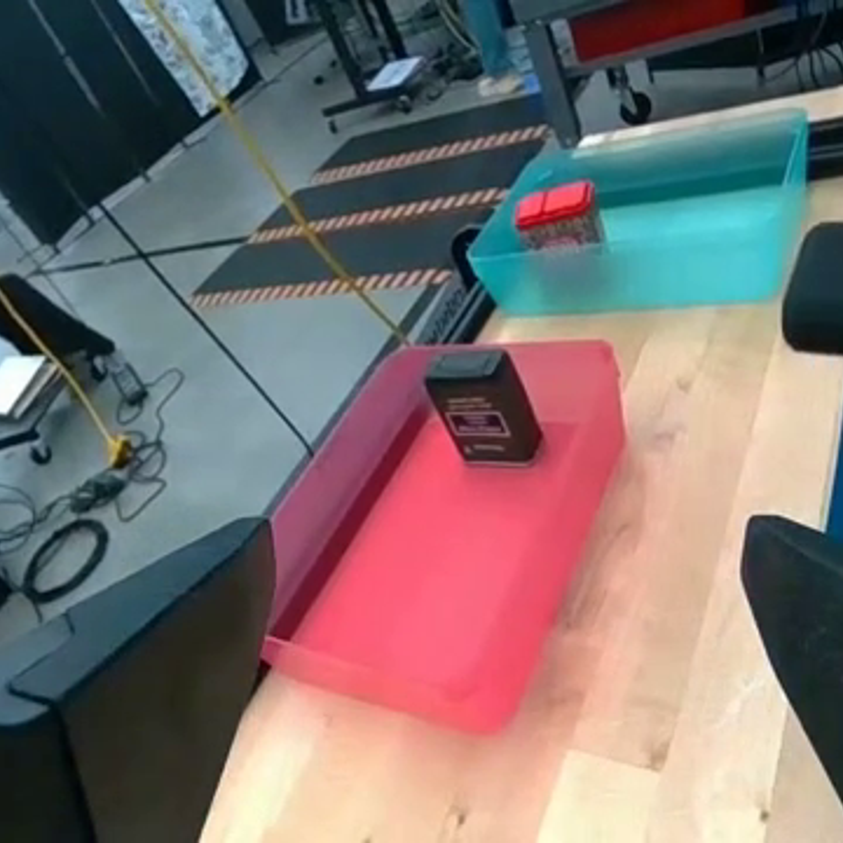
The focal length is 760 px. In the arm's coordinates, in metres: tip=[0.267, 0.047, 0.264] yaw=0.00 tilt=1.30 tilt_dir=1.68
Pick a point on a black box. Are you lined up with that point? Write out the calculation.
Black box: at (476, 387)
Where the gripper would land if it went straight down: below the picture
Error right in the picture ≈ -0.052 m
Error up in the picture ≈ 0.340 m
Picture right, in the arm's axes = (cos(yaw), sin(yaw)) = (cos(0.00), sin(0.00)) = (1.000, 0.000)
Picture up, in the arm's axes = (-sin(yaw), cos(yaw)) = (0.000, 1.000)
Move = error right × picture right + error up × picture up = -0.052 × (1.000, 0.000) + 0.340 × (0.000, 1.000) = (-0.052, 0.340) m
Target = tip + move = (0.267, 0.047) + (-0.052, 0.340) = (0.215, 0.387) m
Length of the move = √((-0.052)² + 0.340²) = 0.344 m
Lined up (within 0.02 m)? 0.344 ≥ 0.02, so no
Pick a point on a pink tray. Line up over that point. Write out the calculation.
Pink tray: at (429, 546)
Where the gripper would land if it went straight down: below the picture
Error right in the picture ≈ -0.114 m
Error up in the picture ≈ 0.287 m
Picture right, in the arm's axes = (cos(yaw), sin(yaw)) = (cos(0.00), sin(0.00)) = (1.000, 0.000)
Picture up, in the arm's axes = (-sin(yaw), cos(yaw)) = (0.000, 1.000)
Move = error right × picture right + error up × picture up = -0.114 × (1.000, 0.000) + 0.287 × (0.000, 1.000) = (-0.114, 0.287) m
Target = tip + move = (0.267, 0.047) + (-0.114, 0.287) = (0.153, 0.334) m
Length of the move = √((-0.114)² + 0.287²) = 0.309 m
Lined up to begin with (within 0.02 m)? 0.309 ≥ 0.02, so no
